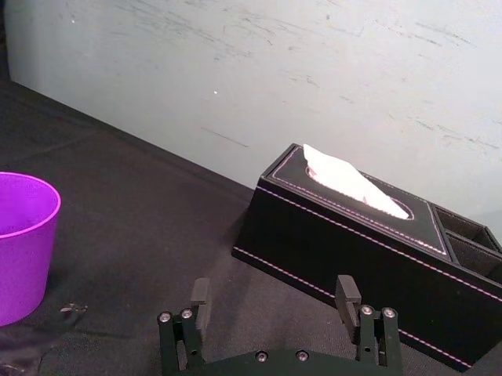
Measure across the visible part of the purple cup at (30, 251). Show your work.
Actual span ~ 8.9 cm
Edges: (30, 176), (30, 312)
Span in the image = 312 - 176 = 136 px
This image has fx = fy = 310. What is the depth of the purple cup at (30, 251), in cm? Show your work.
Distance from the camera = focal length * actual span / span in the image = 310 * 8.9 / 136 = 20.3 cm
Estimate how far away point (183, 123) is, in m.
0.73
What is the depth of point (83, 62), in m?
0.77
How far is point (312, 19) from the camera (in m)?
0.56
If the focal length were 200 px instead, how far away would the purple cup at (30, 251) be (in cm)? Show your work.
Distance from the camera = focal length * actual span / span in the image = 200 * 8.9 / 136 = 13.1 cm
